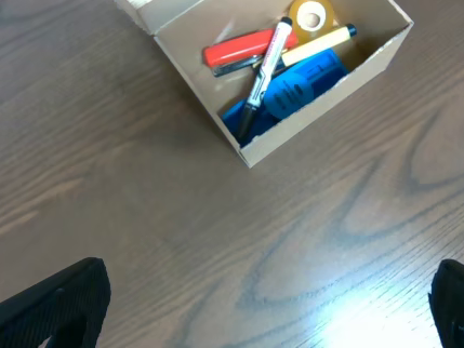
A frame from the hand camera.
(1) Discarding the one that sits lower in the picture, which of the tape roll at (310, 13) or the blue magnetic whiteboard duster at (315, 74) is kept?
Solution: the tape roll
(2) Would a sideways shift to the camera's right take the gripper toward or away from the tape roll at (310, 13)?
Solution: toward
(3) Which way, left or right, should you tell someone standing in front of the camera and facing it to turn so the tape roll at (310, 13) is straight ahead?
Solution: left
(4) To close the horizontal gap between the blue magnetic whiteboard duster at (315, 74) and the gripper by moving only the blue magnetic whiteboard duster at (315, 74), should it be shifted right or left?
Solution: left
